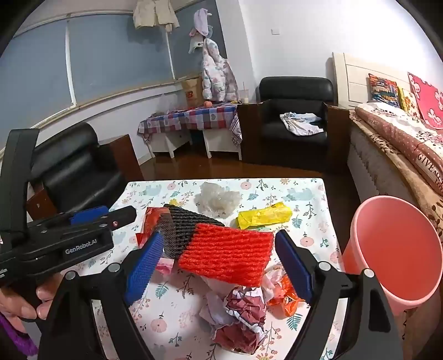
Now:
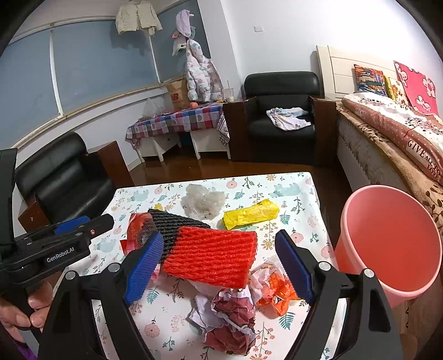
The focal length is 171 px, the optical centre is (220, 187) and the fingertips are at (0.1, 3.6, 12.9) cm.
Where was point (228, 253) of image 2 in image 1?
[245, 252]
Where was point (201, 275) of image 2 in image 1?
[217, 272]
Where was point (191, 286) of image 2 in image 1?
[203, 283]
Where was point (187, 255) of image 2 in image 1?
[204, 252]
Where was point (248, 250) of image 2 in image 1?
[265, 250]
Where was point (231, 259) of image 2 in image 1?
[248, 258]
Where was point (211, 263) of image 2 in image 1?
[228, 261]
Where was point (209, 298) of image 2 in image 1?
[221, 295]
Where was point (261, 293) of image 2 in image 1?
[273, 293]
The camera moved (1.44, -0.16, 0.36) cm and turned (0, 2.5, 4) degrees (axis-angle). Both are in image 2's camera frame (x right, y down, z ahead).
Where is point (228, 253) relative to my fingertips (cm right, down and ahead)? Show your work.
Same point in image 1: (245, 252)
Lens distortion: too large to triangulate
Depth: about 15.6 cm
Right of the camera: about 0.8 cm
Down from the camera: about 6.3 cm
From the fingertips = (right, down, depth) - fingertips = (0.8, 6.3, 15.6) - (0.1, 3.6, 12.9) = (0.7, 2.7, 2.7) cm
Between the fingers? no
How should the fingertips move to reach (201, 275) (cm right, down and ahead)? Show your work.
Same point in image 1: (217, 272)
Lens distortion: too large to triangulate
Depth: about 14.4 cm
Right of the camera: about -1.7 cm
Down from the camera: about 8.2 cm
From the fingertips = (right, down, depth) - fingertips = (-1.7, 8.2, 14.4) - (0.1, 3.6, 12.9) = (-1.8, 4.6, 1.5) cm
Between the fingers? no
